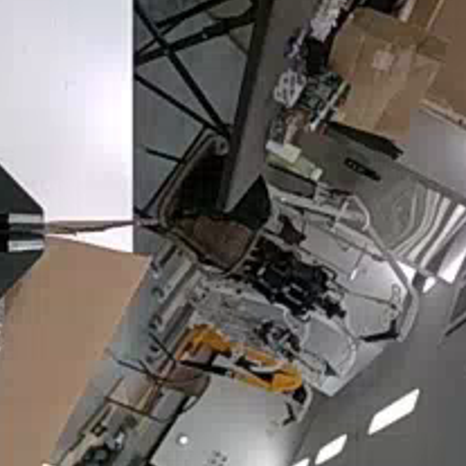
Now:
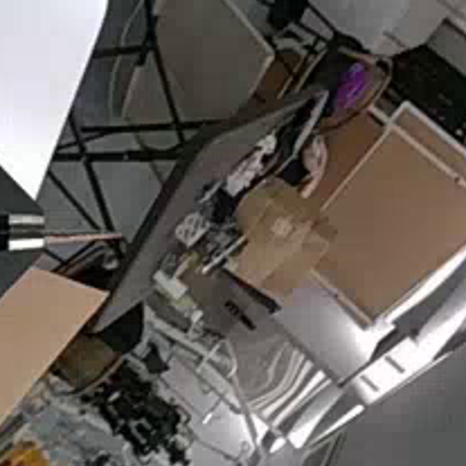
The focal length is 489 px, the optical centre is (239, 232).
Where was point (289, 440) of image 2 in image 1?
[440, 277]
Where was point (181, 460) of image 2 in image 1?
[337, 312]
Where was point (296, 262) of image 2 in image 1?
[406, 93]
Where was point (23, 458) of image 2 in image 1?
[201, 338]
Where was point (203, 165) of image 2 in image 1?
[283, 15]
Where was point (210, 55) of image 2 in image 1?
out of view
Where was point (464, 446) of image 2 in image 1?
out of view
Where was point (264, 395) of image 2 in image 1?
[406, 240]
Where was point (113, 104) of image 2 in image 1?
out of view
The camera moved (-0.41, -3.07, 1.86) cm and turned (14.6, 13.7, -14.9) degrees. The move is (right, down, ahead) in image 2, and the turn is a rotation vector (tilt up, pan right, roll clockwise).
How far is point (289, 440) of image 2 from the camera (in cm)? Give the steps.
Match in image 1: (440, 277)
Lens distortion: small
With the camera's turn undone = (440, 277) rotated by (-14.6, -13.7, 14.9) degrees = (289, 437)
Disparity in y = 437 − 440 = -3 px, too small to triangulate
Depth ≈ 495.0 cm
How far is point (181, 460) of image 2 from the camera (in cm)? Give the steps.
Match in image 1: (337, 312)
Lens distortion: small
With the camera's turn undone = (337, 312) rotated by (-14.6, -13.7, 14.9) degrees = (180, 455)
Disparity in y = 455 − 460 = -5 px, too small to triangulate
Depth ≈ 295.2 cm
